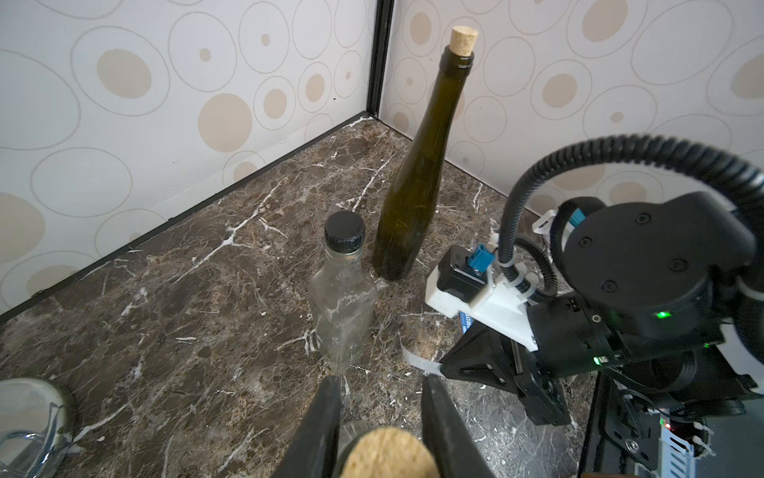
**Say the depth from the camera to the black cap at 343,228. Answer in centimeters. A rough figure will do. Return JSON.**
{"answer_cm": 18}

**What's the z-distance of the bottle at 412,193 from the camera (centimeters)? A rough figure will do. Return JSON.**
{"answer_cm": 33}

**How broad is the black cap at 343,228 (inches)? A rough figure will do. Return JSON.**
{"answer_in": 1}

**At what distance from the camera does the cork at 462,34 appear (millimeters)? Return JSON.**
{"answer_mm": 220}

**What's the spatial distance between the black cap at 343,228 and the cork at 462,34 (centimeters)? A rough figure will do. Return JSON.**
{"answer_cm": 18}

